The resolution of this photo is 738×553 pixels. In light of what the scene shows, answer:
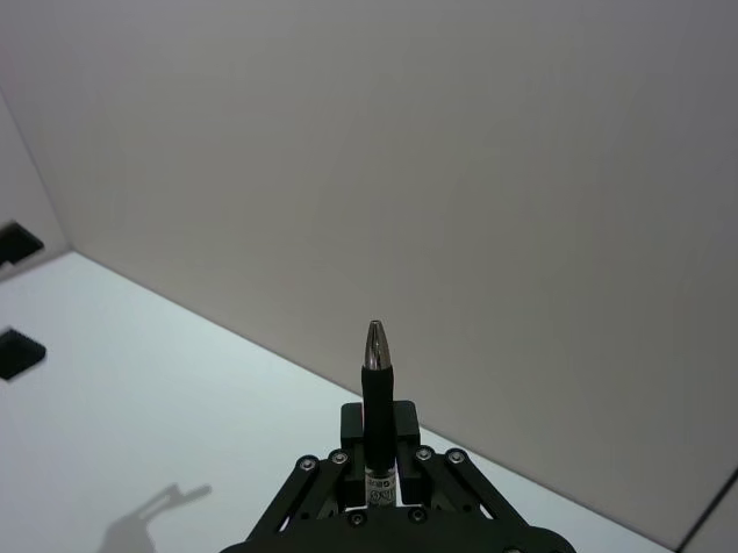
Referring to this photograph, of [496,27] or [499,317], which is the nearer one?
[496,27]

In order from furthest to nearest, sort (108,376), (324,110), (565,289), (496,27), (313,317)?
(108,376), (313,317), (324,110), (565,289), (496,27)

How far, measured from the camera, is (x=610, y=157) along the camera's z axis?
0.28 metres

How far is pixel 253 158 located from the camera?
0.46 m

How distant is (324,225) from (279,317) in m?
0.18

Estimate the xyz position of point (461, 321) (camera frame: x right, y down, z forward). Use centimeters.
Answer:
(8.4, 4.0, 41.2)

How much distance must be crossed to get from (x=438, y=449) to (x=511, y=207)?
0.29 meters

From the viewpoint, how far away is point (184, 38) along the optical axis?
1.399 feet

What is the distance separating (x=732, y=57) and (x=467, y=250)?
19.6 centimetres

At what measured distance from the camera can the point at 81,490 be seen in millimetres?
482

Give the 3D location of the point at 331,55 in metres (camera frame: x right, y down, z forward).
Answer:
(-0.028, -0.169, 0.348)

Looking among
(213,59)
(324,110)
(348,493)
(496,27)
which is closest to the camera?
(348,493)

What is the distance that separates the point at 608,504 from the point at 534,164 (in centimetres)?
33.2

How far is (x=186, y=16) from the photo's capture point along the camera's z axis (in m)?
0.41

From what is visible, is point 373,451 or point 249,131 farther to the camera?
point 249,131

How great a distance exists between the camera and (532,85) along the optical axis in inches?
11.01

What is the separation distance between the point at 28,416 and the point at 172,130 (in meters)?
0.40

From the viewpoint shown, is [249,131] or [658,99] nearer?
[658,99]

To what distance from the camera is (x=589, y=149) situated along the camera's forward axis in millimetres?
280

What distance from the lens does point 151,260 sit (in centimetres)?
70.7

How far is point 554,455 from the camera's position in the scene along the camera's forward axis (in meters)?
0.43

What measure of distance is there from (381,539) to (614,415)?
0.33m

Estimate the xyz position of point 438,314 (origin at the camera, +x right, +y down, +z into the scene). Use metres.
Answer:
(0.064, 0.035, 0.424)
